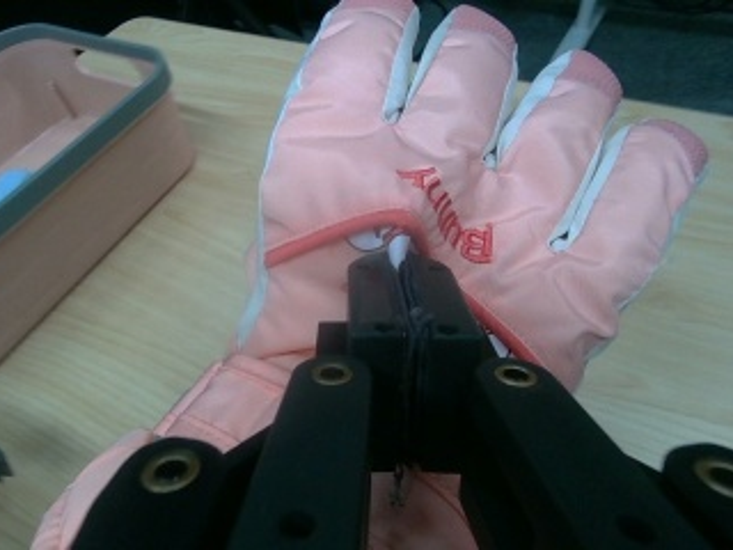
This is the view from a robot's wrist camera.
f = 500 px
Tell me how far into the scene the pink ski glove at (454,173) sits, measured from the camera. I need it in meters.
about 0.133 m
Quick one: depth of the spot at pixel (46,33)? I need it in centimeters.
about 40.2 cm
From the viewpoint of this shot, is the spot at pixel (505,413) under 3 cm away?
nope
